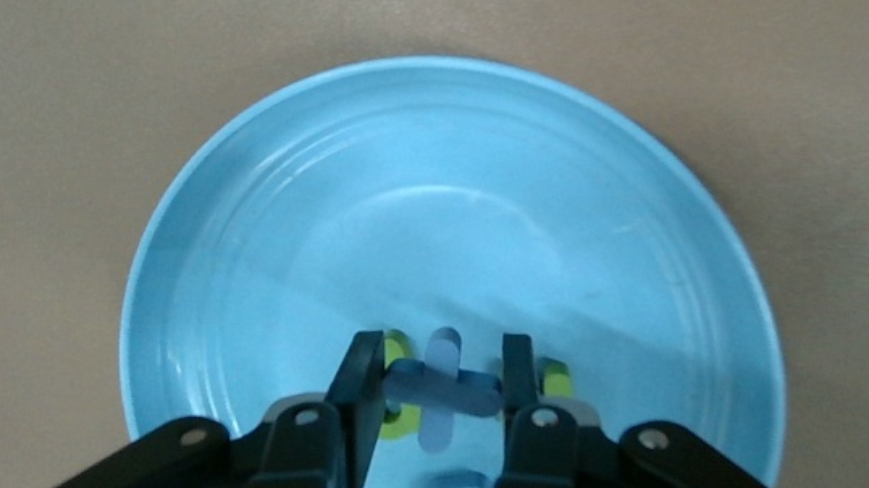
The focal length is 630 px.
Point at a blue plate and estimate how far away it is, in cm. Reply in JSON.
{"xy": [415, 196], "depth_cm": 19.8}
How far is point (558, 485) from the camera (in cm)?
9.2
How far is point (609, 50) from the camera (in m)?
0.192
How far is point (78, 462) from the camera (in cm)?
23.4
